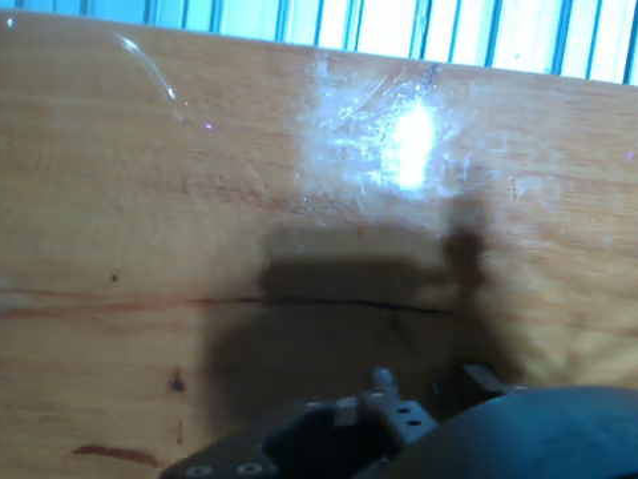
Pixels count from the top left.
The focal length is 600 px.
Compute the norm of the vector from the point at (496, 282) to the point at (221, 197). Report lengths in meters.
0.197 metres

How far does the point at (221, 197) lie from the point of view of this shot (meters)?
0.414 metres

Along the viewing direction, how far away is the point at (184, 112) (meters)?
0.411 metres

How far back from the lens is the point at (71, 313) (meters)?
0.427 metres

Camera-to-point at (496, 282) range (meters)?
0.408 metres

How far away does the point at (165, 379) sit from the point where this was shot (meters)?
0.427 metres

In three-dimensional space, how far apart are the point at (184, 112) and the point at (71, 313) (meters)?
0.162 metres

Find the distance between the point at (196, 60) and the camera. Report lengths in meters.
0.408 metres

